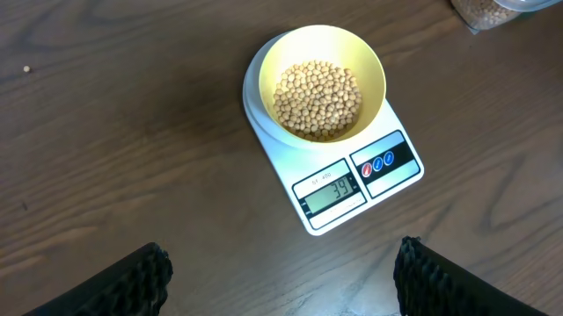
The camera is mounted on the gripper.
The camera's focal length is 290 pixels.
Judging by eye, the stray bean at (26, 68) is 344 mm from the camera.
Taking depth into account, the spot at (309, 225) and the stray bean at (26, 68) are 386 mm apart.
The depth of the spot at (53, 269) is 301 mm.
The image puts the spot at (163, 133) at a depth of 336 mm.
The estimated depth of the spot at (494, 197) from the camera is 338 mm.
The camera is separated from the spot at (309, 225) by 305 mm.
